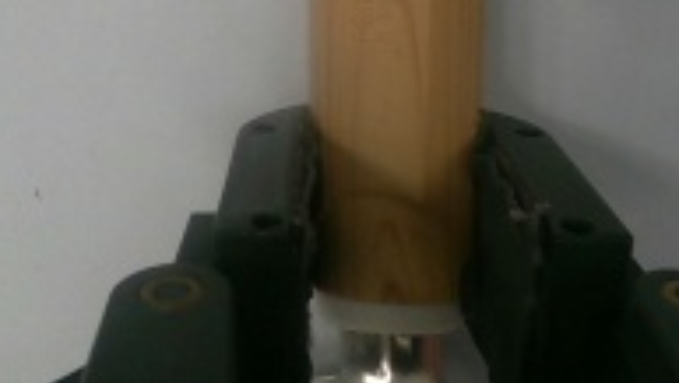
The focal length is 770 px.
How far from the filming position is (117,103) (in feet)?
0.388

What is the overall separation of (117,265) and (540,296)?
7.1 cm

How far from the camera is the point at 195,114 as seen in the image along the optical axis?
11.7 cm

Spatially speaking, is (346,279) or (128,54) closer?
(346,279)

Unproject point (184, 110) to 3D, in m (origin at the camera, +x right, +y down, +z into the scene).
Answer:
(-0.024, -0.013, 0.117)

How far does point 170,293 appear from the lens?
0.236 feet

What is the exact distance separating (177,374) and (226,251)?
1.7 centimetres

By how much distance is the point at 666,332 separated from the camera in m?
0.068

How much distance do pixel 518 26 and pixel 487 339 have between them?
0.047 m

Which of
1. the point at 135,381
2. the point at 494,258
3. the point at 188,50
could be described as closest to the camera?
the point at 135,381

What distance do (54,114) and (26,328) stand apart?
3.6cm

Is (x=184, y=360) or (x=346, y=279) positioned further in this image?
(x=346, y=279)

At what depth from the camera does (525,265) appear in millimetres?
78

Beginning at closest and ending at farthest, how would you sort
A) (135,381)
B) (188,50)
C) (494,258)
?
(135,381)
(494,258)
(188,50)

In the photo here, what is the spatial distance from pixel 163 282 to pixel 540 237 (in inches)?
1.45

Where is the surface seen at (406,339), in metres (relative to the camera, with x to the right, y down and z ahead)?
(0.008, 0.018, 0.096)

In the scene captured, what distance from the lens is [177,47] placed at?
11.6 centimetres

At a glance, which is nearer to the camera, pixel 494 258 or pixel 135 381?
pixel 135 381

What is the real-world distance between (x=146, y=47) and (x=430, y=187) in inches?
2.05

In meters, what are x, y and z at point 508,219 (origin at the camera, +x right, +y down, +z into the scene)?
(0.018, 0.003, 0.082)

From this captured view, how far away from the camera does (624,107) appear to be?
11.1 cm

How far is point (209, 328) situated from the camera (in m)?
0.067

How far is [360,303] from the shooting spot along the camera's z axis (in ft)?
0.313
